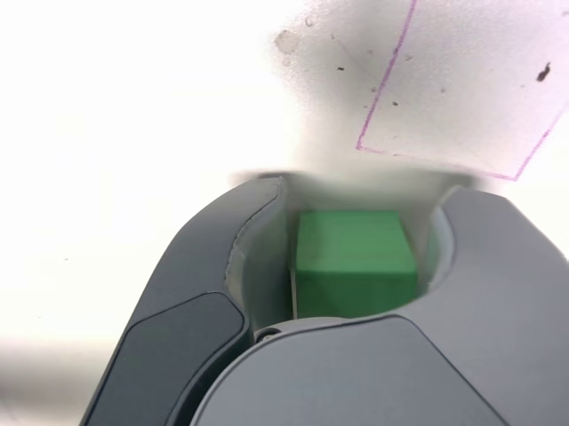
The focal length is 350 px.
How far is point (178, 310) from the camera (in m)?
0.074
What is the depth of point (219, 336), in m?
0.067
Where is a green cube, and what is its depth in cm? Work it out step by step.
Pixel: (356, 266)
Edge pixels: (296, 264), (415, 264)
Apparent size = 415 - 296 = 119 px
Actual size ≈ 3.9 cm
Distance = focal length · actual size / apparent size = 350 · 3.9 / 119 = 11.5 cm
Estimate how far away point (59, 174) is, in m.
0.150
